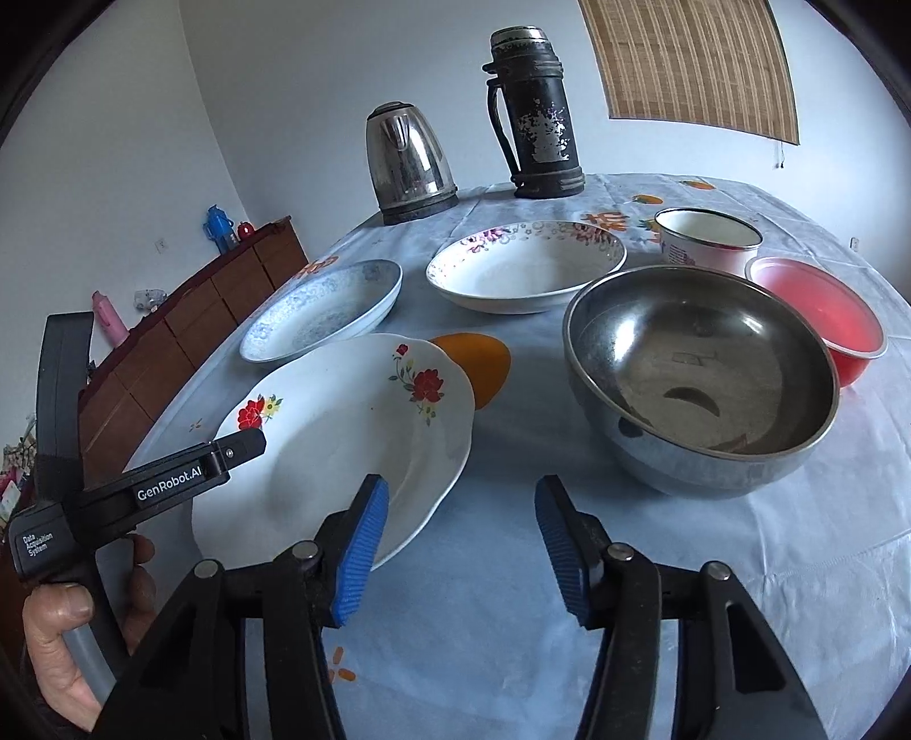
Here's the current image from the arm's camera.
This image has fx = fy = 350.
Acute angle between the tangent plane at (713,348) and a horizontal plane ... 38 degrees
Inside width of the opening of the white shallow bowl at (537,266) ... 170 millimetres
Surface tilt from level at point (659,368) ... 31 degrees
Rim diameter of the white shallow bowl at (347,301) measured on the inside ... 171 millimetres
